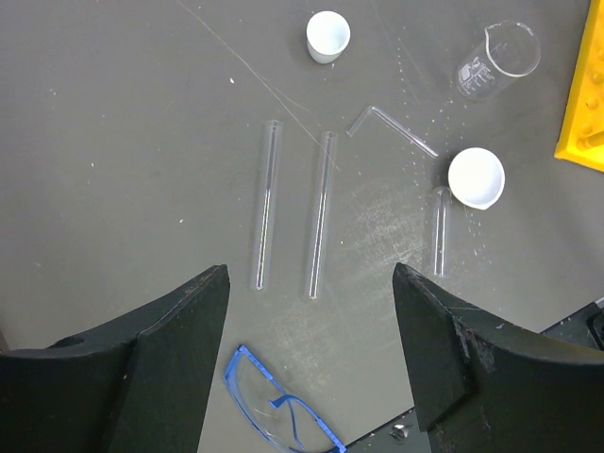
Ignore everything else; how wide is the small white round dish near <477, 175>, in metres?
0.064 metres
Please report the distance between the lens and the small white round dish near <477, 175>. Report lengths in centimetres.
40.3 centimetres
